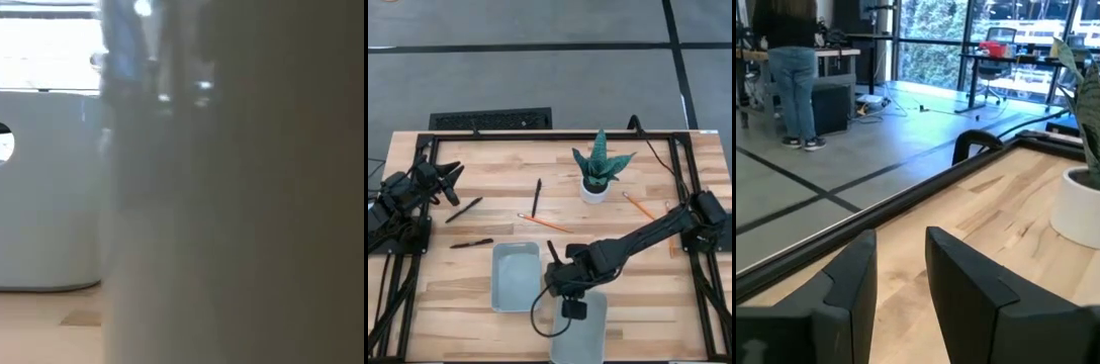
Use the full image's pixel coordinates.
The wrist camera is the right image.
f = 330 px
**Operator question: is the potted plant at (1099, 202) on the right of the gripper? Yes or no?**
yes

